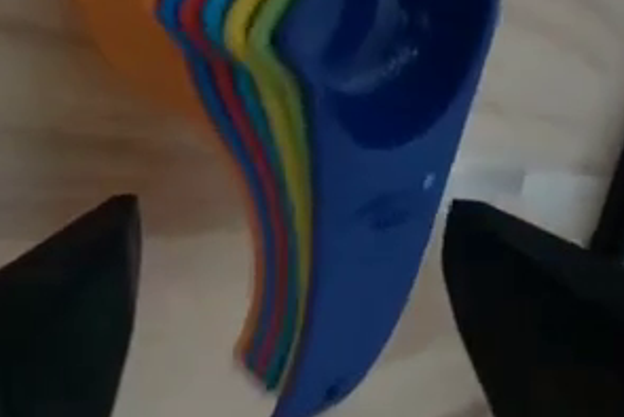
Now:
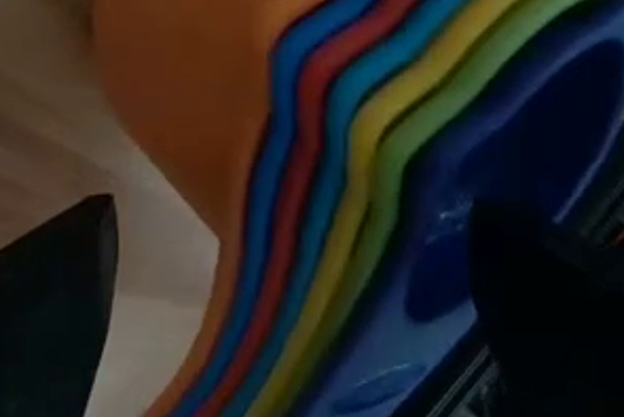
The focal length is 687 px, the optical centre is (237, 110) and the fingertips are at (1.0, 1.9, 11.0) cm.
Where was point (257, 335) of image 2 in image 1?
[272, 206]
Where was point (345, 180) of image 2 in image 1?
[249, 74]
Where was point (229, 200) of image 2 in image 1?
[204, 122]
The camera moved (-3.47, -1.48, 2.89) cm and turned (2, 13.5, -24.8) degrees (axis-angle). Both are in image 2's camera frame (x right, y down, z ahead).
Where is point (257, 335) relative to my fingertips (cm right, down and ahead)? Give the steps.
Same point in image 1: (272, 206)
Lens distortion: small
With the camera's turn undone = (272, 206) rotated by (-2, -13.5, 24.8) degrees = (63, 203)
Shift in x = 63 - 257 = -194 px
Pixels from centre = 63 - 237 = -174 px
Depth = (focal length * move right - pixels from centre * move ahead) / shift = (687 * (-3.47) - (-174) * 2.89) / (-194) = (-2383.89 - (-502.86)) / (-194) = -1881.03 / (-194) = 9.7 cm
Right of the camera = (x - centre x) * depth / focal length = (257 - 237) * 9.7 / 687 = 0.3 cm
Down from the camera = (y - centre y) * depth / focal length = (335 - 110) * 9.7 / 687 = 3.2 cm
From the fingertips = (right, down, depth) - fingertips = (0.3, 3.2, 9.7) - (1.0, 1.9, 11.0) = (-0.7, 1.3, -1.3) cm
If I closed now, would that point be between the fingertips? yes
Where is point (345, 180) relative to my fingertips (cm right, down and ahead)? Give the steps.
Same point in image 1: (249, 74)
Lens distortion: small
With the camera's turn undone = (249, 74) rotated by (-2, -13.5, 24.8) degrees = (99, 70)
Shift in x = 99 - 345 = -246 px
Pixels from centre = 99 - 237 = -138 px
Depth = (focal length * move right - pixels from centre * move ahead) / shift = (687 * (-3.47) - (-138) * 2.89) / (-246) = (-2383.89 - (-398.82)) / (-246) = -1985.07 / (-246) = 8.1 cm
Right of the camera = (x - centre x) * depth / focal length = (345 - 237) * 8.1 / 687 = 1.3 cm
Down from the camera = (y - centre y) * depth / focal length = (180 - 110) * 8.1 / 687 = 0.8 cm
From the fingertips = (right, down, depth) - fingertips = (1.3, 0.8, 8.1) - (1.0, 1.9, 11.0) = (0.3, -1.1, -2.9) cm
If I closed now, would that point be between the fingertips? no
